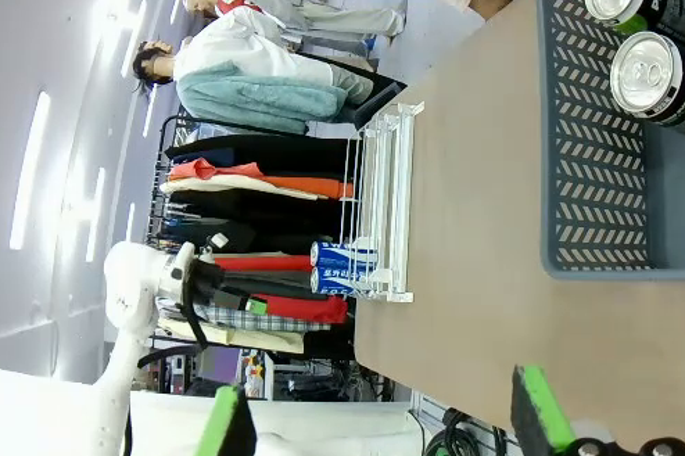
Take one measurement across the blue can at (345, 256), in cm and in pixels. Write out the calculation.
Physical size ~ 14.0 cm
Edge pixels: (310, 253), (377, 260)
Apparent size = sqrt((377 - 310)**2 + (260 - 253)**2) = 67 px
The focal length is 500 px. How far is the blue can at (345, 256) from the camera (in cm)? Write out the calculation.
Depth = focal length * physical size / apparent size = 500 * 14.0 / 67 = 104.5 cm
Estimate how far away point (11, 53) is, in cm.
245.2
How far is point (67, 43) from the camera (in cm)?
311.7
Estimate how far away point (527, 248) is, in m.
0.60
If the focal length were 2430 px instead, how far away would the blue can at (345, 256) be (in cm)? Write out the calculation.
Depth = focal length * physical size / apparent size = 2430 * 14.0 / 67 = 507.8 cm
